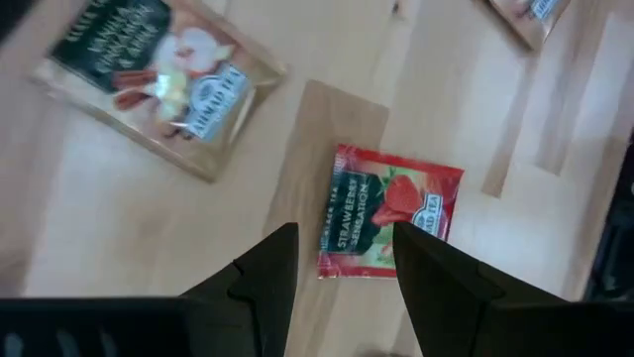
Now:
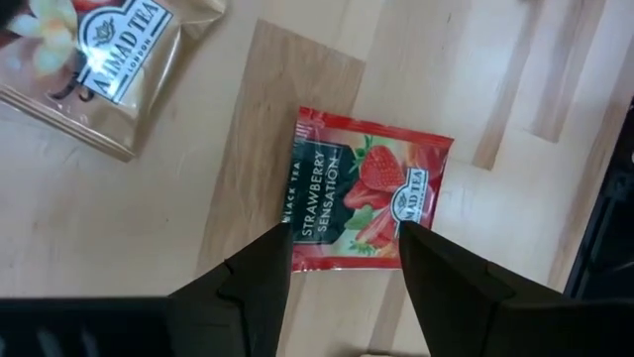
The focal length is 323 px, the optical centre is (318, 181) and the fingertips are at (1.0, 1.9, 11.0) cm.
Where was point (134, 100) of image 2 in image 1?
[218, 139]
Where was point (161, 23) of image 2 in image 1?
[241, 84]
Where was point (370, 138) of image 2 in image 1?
[394, 168]
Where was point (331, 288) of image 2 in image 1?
[361, 293]
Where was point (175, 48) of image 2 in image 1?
[249, 101]
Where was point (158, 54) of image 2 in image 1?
[237, 106]
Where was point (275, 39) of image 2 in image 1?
[321, 93]
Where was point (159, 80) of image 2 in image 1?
[237, 125]
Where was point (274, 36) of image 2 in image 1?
[320, 90]
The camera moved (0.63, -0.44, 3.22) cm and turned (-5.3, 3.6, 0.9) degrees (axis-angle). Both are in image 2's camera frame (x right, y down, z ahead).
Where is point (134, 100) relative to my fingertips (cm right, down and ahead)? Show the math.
Same point in image 1: (218, 139)
Lens distortion: small
With the camera's turn undone = (218, 139) rotated by (5.3, -3.6, -0.9) degrees = (192, 109)
Disparity in x = 192 - 134 = 58 px
Pixels from centre = 192 - 318 = -126 px
Depth = (focal length * move right - pixels from centre * move ahead) / disparity = (323 * 0.63 - (-126) * 3.22) / 58 = (203.49 - (-405.72)) / 58 = 609.21 / 58 = 10.5 cm
Right of the camera = (x - centre x) * depth / focal length = (134 - 318) * 10.5 / 323 = -6.0 cm
Down from the camera = (y - centre y) * depth / focal length = (100 - 181) * 10.5 / 323 = -2.6 cm
From the fingertips = (right, down, depth) - fingertips = (-6.0, -2.6, 10.5) - (1.0, 1.9, 11.0) = (-7.0, -4.5, -0.5) cm
Would the fingertips close on that exact spot? no
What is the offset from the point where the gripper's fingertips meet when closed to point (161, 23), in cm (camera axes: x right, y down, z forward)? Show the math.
Same point in image 1: (241, 84)
Lens distortion: small
With the camera's turn undone = (241, 84) rotated by (5.3, -3.6, -0.9) degrees = (214, 50)
Disparity in x = 214 - 161 = 53 px
Pixels from centre = 214 - 318 = -104 px
Depth = (focal length * move right - pixels from centre * move ahead) / disparity = (323 * 0.63 - (-104) * 3.22) / 53 = (203.49 - (-334.88)) / 53 = 538.37 / 53 = 10.2 cm
Right of the camera = (x - centre x) * depth / focal length = (161 - 318) * 10.2 / 323 = -5.0 cm
Down from the camera = (y - centre y) * depth / focal length = (23 - 181) * 10.2 / 323 = -5.0 cm
From the fingertips = (right, down, depth) - fingertips = (-5.0, -5.0, 10.2) - (1.0, 1.9, 11.0) = (-6.0, -6.9, -0.8) cm
Would the fingertips close on that exact spot? no
